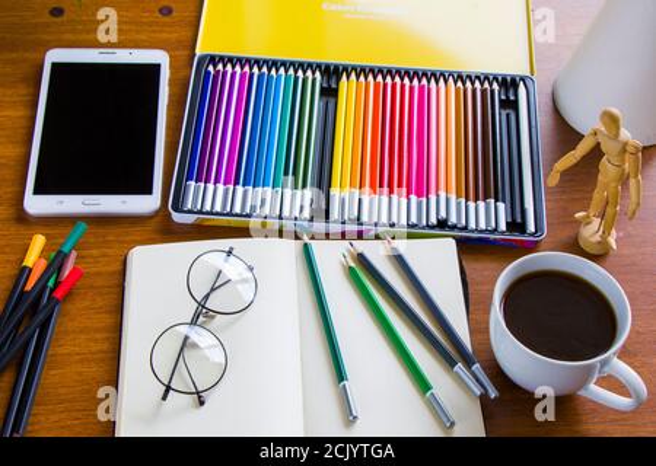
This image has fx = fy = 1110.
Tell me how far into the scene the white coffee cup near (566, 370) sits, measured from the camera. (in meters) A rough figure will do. I'd estimate 0.86 m.
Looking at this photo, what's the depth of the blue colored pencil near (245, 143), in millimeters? That's 1046 mm.
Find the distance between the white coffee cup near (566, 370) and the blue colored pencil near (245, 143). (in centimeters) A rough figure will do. approx 37 cm
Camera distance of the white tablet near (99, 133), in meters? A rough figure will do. Estimated at 1.05 m.
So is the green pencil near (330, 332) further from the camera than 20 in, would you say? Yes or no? Yes
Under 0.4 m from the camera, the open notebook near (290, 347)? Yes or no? No
